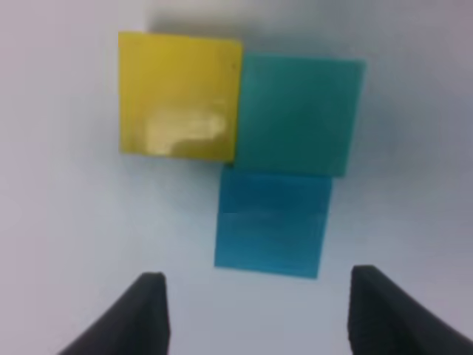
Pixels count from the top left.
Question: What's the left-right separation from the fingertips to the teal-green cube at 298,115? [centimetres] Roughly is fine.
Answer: Around 2 cm to the right.

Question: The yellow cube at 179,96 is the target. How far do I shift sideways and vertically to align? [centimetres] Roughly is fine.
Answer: The offset is 2 cm to the left and 4 cm up.

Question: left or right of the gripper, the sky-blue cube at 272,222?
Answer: Right.

